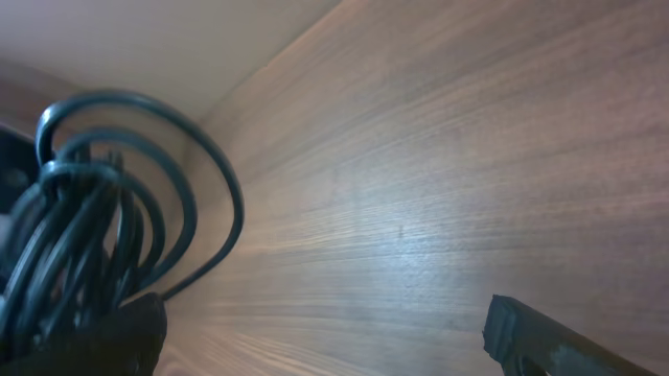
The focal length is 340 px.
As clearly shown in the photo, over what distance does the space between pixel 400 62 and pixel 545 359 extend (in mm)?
376

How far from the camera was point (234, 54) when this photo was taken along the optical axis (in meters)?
0.668

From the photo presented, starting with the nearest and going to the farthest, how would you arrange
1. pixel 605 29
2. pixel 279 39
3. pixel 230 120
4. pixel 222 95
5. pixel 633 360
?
pixel 633 360, pixel 605 29, pixel 279 39, pixel 230 120, pixel 222 95

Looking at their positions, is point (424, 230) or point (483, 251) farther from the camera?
point (424, 230)

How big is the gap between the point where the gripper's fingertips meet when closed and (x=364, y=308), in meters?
0.270

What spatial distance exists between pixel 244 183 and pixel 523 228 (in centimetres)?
47.4

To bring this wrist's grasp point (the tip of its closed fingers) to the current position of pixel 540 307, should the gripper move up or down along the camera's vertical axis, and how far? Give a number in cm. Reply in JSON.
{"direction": "down", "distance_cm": 4.9}

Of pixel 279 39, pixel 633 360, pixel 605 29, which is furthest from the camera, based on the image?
pixel 279 39

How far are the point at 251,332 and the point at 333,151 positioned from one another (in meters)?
0.283

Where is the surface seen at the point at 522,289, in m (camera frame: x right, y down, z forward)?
(0.140, 0.075, 0.246)

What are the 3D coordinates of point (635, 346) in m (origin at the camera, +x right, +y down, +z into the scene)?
(0.177, 0.093, 0.196)

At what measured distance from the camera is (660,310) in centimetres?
19.2

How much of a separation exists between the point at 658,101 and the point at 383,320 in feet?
0.879

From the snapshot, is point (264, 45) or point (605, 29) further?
point (264, 45)

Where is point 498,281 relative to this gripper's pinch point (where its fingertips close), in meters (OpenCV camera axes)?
(0.129, 0.038, 0.165)

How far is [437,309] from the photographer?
28.9 centimetres

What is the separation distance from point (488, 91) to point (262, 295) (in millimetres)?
386

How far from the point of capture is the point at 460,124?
1.045ft

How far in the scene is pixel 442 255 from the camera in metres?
0.298

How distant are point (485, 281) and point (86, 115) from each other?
36.10 inches

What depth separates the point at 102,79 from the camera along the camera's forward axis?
0.758 metres

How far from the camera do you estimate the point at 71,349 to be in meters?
0.062

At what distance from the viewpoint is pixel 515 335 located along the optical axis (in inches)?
3.26

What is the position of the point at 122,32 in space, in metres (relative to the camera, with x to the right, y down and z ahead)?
(-0.388, -0.288, 0.625)

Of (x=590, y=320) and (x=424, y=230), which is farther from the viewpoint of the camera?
(x=424, y=230)

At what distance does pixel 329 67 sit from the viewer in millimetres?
507

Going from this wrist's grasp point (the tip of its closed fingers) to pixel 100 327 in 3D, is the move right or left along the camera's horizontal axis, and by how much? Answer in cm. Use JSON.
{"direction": "left", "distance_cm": 4.8}
